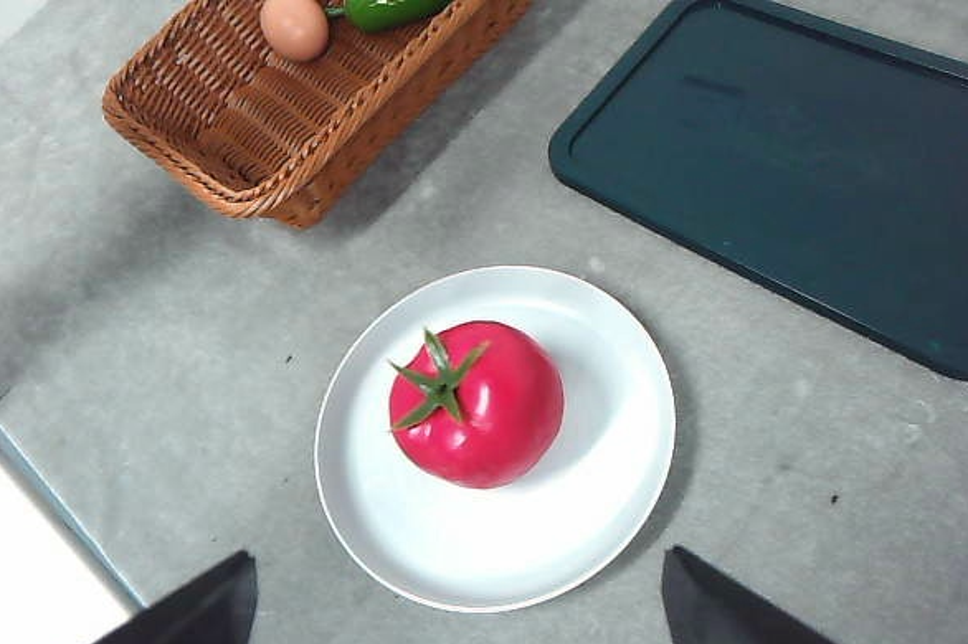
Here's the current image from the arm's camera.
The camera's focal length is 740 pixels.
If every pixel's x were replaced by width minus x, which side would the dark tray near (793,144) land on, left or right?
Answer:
left
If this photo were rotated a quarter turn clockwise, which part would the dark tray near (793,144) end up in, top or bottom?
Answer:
bottom
